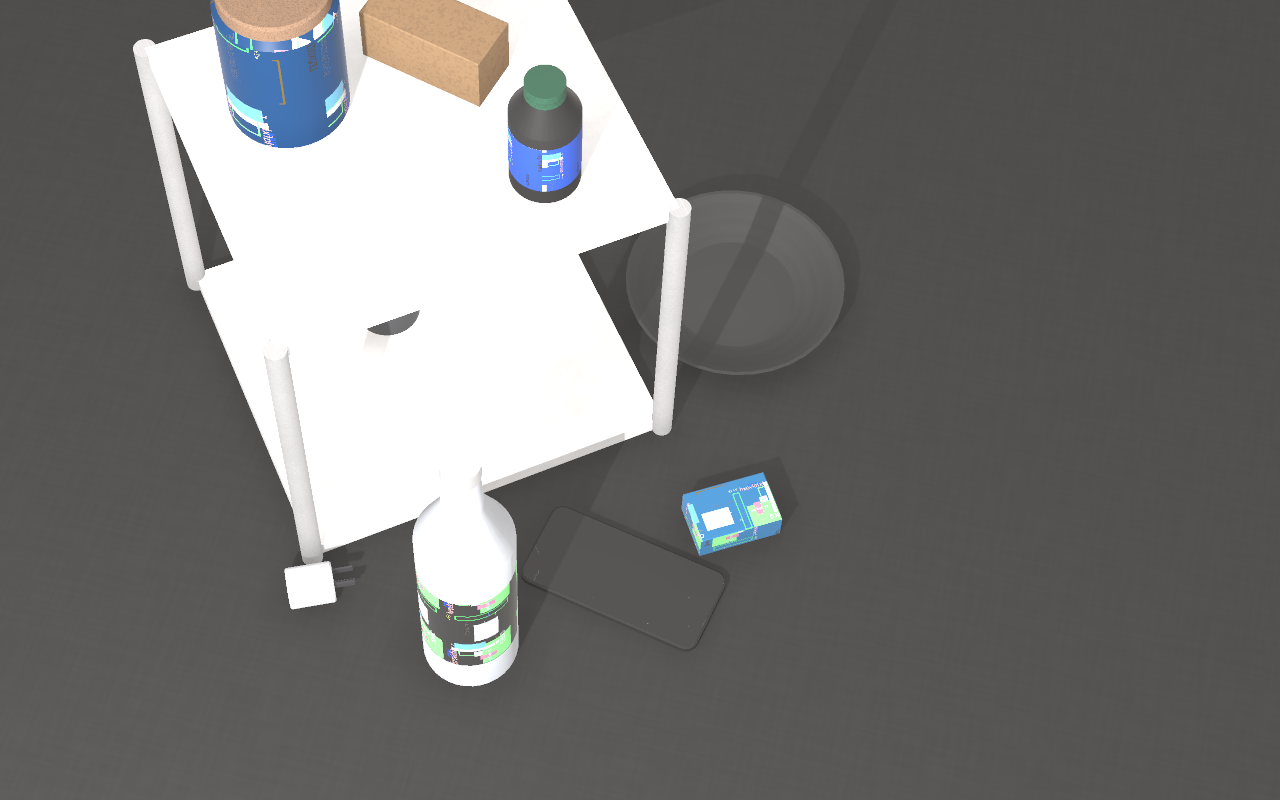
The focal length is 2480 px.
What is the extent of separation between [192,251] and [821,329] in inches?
21.06

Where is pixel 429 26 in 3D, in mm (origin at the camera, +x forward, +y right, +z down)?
(1814, -154, -273)

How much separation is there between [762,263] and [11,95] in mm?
693

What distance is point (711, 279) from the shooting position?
2.155 meters

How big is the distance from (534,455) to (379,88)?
1.182 feet

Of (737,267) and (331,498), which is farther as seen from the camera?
(737,267)

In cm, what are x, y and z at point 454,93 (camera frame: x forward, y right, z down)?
(184.4, -13.8, -22.8)

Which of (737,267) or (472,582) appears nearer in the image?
(472,582)

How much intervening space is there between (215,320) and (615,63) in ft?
1.467

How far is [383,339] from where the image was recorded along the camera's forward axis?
2102mm

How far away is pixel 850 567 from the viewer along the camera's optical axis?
2025 mm

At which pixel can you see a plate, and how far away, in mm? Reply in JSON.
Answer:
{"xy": [743, 283], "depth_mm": 2154}

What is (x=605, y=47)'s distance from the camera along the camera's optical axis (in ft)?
7.489

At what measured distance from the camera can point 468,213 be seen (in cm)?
179.5

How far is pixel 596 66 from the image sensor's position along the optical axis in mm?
1865

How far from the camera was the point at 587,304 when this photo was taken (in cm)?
212.7

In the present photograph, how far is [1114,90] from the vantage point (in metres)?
2.277

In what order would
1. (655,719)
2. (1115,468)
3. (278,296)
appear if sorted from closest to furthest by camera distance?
1. (278,296)
2. (655,719)
3. (1115,468)
